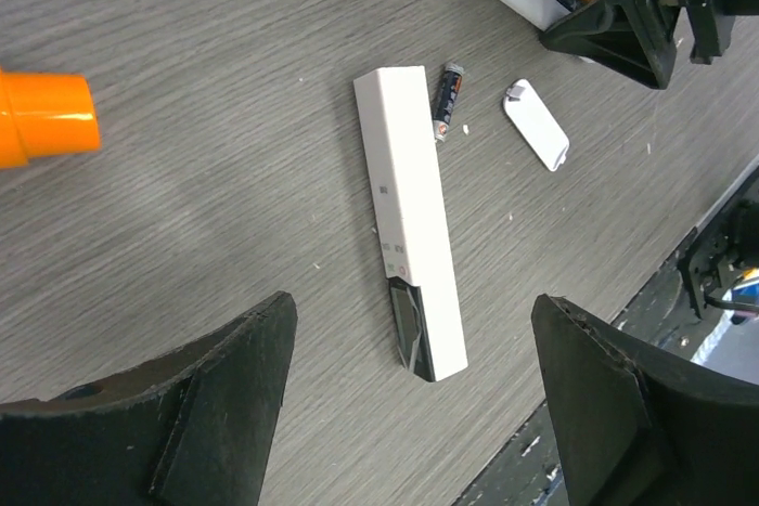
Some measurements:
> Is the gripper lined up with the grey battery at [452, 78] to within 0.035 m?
yes
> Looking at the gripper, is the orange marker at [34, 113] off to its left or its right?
left
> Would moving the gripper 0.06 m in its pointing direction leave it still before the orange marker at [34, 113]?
no
